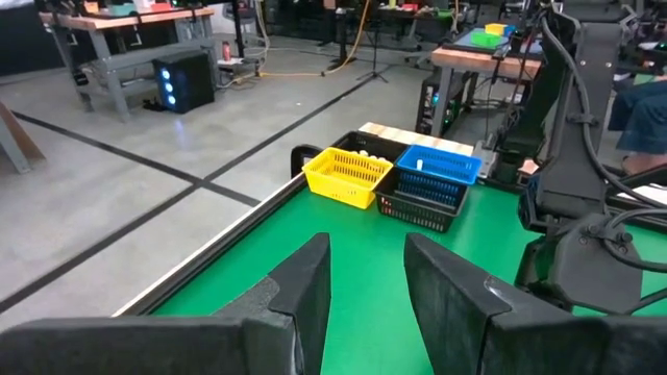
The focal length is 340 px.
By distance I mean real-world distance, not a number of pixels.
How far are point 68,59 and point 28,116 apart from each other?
845 millimetres

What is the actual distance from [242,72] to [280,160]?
2.877 meters

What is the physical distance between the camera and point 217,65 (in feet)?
15.492

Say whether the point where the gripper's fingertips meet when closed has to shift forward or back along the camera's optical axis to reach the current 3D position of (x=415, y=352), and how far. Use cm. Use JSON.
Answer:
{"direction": "forward", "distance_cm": 31.5}

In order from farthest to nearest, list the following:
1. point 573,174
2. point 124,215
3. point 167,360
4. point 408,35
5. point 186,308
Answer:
point 408,35 > point 124,215 > point 186,308 > point 573,174 > point 167,360

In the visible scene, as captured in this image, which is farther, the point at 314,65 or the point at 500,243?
the point at 314,65

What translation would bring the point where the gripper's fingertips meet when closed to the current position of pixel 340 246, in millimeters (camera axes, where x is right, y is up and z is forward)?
(-5, -76, 476)

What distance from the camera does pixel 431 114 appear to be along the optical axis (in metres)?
3.367

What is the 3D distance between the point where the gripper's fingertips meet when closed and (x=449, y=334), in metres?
0.041

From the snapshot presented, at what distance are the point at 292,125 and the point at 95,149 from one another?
1850 mm

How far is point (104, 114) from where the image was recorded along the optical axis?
150.33 inches

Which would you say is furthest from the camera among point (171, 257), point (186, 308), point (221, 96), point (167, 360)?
point (221, 96)

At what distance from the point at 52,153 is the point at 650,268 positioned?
3.952 metres

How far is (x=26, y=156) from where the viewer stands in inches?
114.34

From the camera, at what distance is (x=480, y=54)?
1.953 m

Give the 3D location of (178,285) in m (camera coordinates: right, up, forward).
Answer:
(-0.233, -0.139, 0.495)

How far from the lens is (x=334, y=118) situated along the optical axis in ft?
12.486

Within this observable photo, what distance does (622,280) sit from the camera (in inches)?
10.39

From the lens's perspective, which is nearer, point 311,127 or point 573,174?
point 573,174

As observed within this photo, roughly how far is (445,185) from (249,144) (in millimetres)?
2767

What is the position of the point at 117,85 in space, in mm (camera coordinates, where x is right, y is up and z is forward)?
(-2264, 1086, 3450)

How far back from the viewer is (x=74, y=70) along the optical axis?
3.608 metres

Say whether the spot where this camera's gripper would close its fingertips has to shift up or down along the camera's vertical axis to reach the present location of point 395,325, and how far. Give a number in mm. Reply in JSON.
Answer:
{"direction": "down", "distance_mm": 163}

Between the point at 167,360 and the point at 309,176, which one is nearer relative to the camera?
the point at 167,360

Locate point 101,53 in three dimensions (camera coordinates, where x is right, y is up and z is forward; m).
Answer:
(-2.266, 1.326, 3.220)

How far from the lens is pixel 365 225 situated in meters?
0.634

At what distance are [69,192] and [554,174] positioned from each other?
10.189 feet
